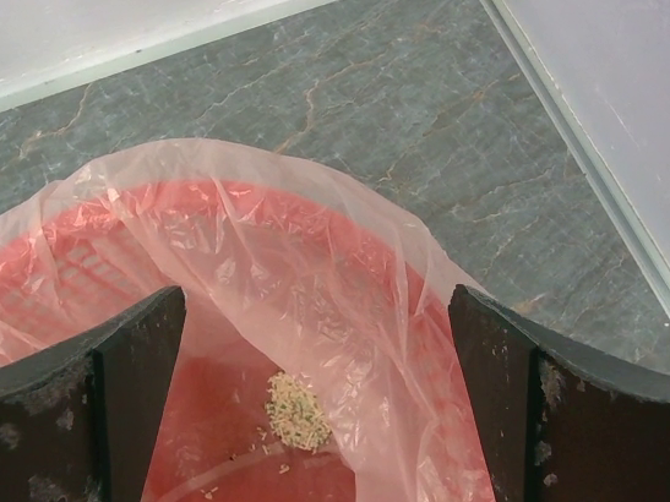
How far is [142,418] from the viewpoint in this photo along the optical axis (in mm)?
116

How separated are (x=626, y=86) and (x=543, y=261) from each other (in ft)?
0.565

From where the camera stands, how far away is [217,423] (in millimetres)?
372

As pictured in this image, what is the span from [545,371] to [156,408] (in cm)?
9.5

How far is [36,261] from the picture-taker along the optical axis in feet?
0.661

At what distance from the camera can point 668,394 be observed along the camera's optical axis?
6.9cm

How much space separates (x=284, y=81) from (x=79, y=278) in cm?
33.0

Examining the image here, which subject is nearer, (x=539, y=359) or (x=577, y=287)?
(x=539, y=359)

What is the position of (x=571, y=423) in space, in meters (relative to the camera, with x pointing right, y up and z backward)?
(0.039, -0.029, -0.081)

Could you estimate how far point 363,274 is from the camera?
193 mm

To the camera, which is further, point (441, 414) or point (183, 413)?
point (183, 413)

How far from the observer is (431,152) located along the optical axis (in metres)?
0.449

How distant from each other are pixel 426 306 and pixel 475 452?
53mm

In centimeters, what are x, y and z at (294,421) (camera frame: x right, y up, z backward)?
(-3.1, -12.9, -36.5)

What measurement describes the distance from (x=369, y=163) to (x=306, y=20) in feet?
0.610

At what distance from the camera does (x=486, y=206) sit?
430 millimetres

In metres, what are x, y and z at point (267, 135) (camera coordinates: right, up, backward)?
(-0.066, 0.113, -0.465)

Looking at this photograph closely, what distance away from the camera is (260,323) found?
0.753 ft

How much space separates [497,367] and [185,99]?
45.5 centimetres

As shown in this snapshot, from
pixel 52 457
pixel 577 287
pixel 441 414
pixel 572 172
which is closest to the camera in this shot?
pixel 52 457

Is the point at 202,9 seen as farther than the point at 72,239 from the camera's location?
Yes

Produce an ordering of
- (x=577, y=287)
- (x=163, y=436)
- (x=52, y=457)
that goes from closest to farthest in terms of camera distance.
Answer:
(x=52, y=457), (x=163, y=436), (x=577, y=287)

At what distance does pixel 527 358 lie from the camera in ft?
0.319
